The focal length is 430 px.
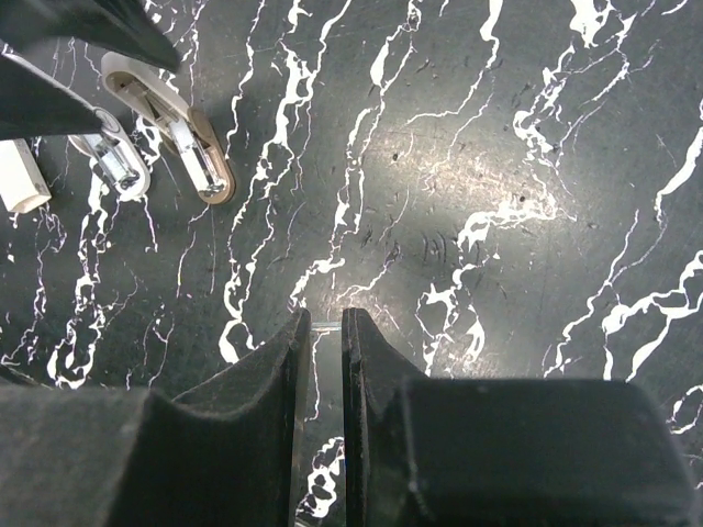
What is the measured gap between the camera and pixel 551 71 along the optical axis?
0.27 m

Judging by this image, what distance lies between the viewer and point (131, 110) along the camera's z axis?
324 mm

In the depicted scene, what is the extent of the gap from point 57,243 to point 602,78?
0.42 metres

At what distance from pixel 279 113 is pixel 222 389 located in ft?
0.86

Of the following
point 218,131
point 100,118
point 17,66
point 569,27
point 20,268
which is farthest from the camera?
point 20,268

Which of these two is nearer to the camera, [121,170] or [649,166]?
[649,166]

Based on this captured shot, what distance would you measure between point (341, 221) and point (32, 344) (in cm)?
29.6

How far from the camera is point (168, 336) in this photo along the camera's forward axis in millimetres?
344

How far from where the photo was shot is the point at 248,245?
32.0cm

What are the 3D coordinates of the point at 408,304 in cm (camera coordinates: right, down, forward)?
(3.9, 2.6, 30.2)

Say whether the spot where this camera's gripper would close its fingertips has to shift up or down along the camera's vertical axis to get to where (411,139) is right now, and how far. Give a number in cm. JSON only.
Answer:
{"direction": "up", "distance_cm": 10.2}

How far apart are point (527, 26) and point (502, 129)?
0.205 ft

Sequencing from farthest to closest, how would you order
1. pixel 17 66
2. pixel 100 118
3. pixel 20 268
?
pixel 20 268, pixel 100 118, pixel 17 66

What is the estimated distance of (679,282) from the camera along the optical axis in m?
0.27

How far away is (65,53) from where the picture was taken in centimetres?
32.9

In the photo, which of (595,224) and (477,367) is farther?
(477,367)

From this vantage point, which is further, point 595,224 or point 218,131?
point 218,131

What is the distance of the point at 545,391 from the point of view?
3.4 cm

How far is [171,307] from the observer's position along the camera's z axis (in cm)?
34.0

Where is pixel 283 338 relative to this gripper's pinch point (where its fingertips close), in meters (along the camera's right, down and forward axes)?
(-0.009, 0.001, -0.039)

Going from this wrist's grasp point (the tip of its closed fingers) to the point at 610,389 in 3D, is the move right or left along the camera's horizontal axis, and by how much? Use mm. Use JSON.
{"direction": "right", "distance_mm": 29}

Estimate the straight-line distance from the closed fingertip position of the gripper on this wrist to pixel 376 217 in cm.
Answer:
16.0

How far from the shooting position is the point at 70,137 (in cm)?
30.7

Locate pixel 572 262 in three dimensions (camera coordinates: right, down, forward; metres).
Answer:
(0.142, -0.003, 0.277)

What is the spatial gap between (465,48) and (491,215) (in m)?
0.11

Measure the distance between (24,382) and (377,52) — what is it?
1.327ft

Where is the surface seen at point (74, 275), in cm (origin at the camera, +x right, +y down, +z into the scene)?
(-23.0, 0.6, 35.4)
